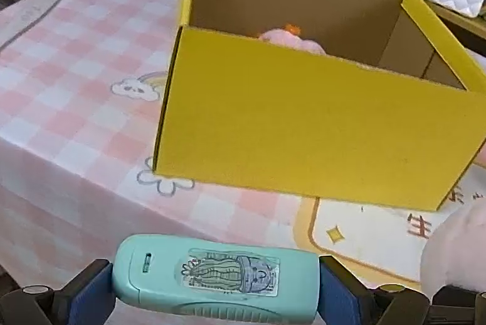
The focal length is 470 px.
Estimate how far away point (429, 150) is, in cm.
31.7
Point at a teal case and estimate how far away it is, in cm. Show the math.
Position in the image: (216, 275)
Opposite edges: (112, 268), (319, 290)
Apparent size = sqrt((319 - 112)^2 + (290 - 268)^2) = 208 px
Physical size: about 6.3 cm
Distance from the camera = focal length * physical size / apparent size = 470 * 6.3 / 208 = 14.2 cm
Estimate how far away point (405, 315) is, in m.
0.088
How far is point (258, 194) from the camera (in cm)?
33.7
